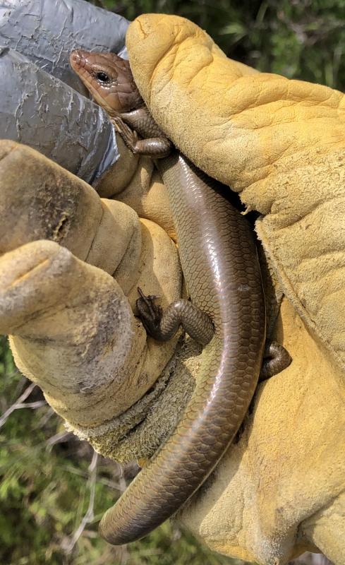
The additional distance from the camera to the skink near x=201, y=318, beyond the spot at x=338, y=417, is four centimetres.
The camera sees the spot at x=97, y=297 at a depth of seventeen centimetres.
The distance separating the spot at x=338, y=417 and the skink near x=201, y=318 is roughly six centimetres.
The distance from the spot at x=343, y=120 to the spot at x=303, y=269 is five centimetres.
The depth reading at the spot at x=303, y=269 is eighteen centimetres.
